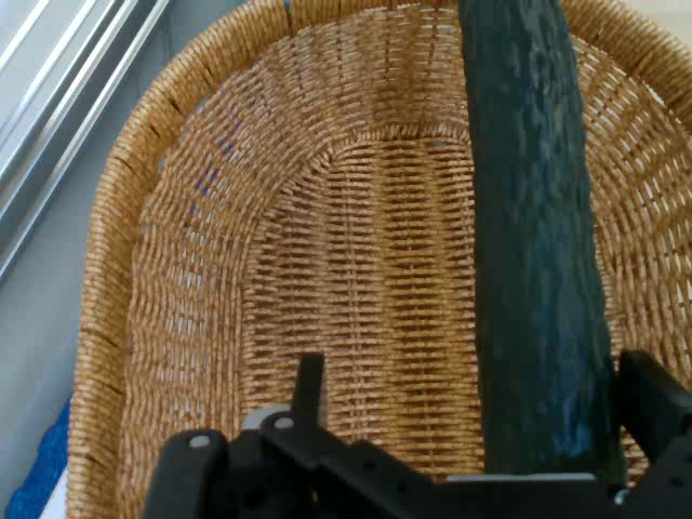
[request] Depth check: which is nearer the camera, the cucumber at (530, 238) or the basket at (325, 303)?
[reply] cucumber
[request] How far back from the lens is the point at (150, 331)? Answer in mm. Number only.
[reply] 265
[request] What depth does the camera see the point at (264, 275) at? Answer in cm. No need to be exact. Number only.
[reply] 31
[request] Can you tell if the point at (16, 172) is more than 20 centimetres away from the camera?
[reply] Yes
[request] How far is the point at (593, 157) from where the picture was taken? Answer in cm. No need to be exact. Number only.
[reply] 32
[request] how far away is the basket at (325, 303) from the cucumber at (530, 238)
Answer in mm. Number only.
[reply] 158
